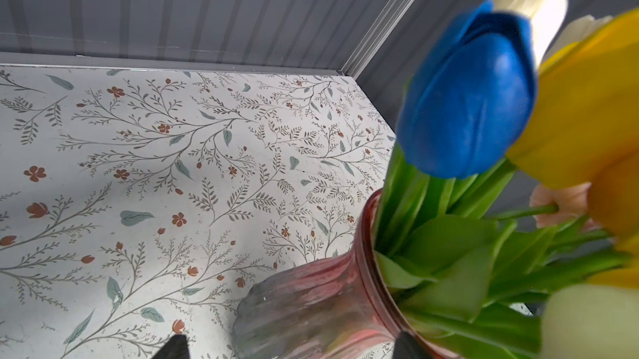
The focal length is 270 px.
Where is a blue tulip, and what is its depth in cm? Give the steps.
Pixel: (468, 94)
Endpoints: (420, 67), (527, 121)
Apparent size = sqrt((527 - 420)^2 + (121 - 67)^2) = 120 px
True size: about 3.0 cm
Depth = focal length * true size / apparent size = 270 * 3.0 / 120 = 6.8 cm
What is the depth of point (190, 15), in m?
0.410
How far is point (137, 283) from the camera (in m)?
0.268
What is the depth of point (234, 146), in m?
0.414
